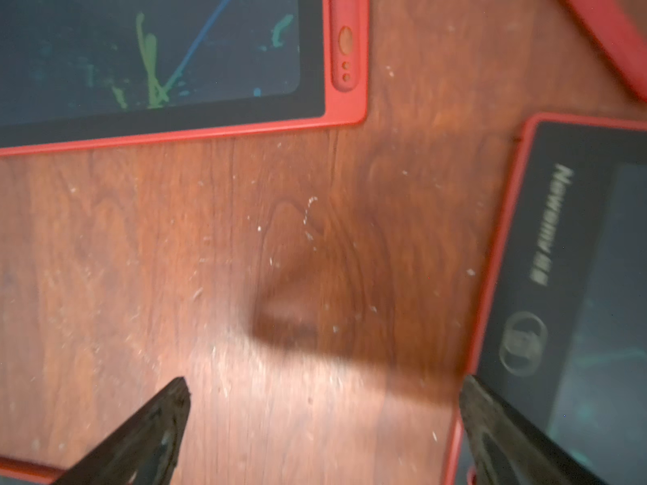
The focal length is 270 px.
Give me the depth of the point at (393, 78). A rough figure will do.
4 inches
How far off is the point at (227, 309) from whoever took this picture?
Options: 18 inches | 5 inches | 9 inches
5 inches
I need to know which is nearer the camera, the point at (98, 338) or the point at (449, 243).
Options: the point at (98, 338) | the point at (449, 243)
the point at (449, 243)
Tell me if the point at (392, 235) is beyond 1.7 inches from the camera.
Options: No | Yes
Yes
